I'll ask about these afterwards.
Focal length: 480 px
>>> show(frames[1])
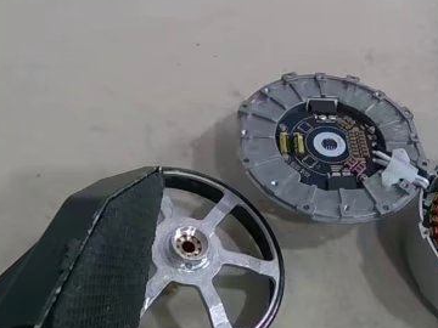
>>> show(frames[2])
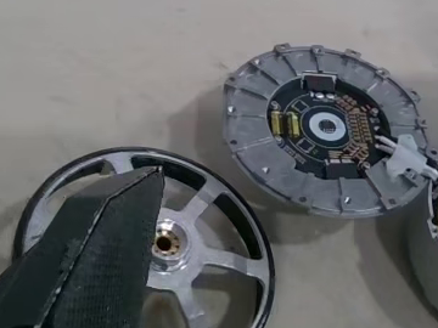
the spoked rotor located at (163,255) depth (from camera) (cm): 15.7
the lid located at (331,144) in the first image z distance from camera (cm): 21.5
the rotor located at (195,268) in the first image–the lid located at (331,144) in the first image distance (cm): 8.4
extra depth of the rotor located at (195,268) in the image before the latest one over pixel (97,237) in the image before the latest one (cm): 10.5
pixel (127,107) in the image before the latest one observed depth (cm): 26.1
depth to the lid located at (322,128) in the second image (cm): 18.9
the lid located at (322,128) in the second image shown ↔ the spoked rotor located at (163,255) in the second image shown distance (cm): 8.0
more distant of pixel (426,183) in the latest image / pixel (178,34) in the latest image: pixel (178,34) in the latest image
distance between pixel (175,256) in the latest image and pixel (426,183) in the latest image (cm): 9.5
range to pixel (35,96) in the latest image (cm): 22.0
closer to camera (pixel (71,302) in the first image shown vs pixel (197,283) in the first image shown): pixel (71,302) in the first image shown
